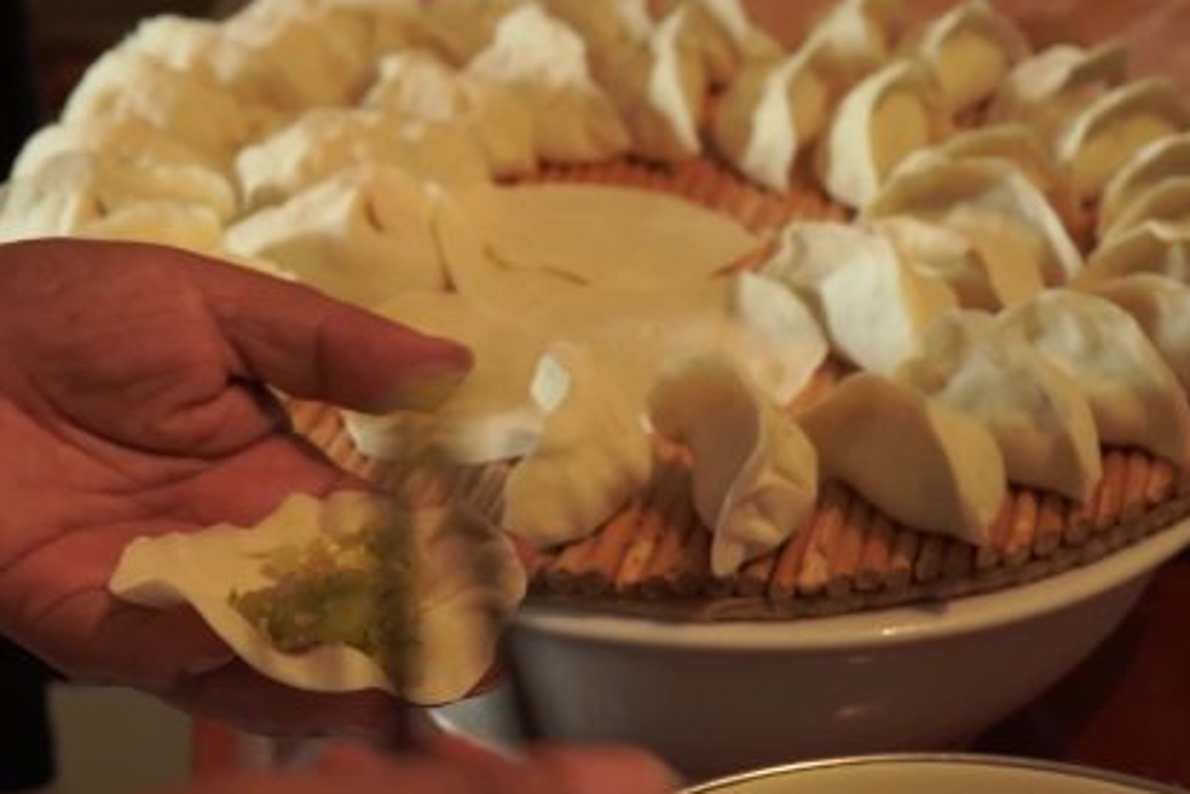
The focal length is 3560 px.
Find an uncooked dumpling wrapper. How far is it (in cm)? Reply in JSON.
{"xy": [339, 529], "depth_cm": 79.5}
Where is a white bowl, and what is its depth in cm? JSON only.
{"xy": [815, 671], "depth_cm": 80.9}
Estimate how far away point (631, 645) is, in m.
0.807
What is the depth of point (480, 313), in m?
0.932
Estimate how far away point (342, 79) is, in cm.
106.4
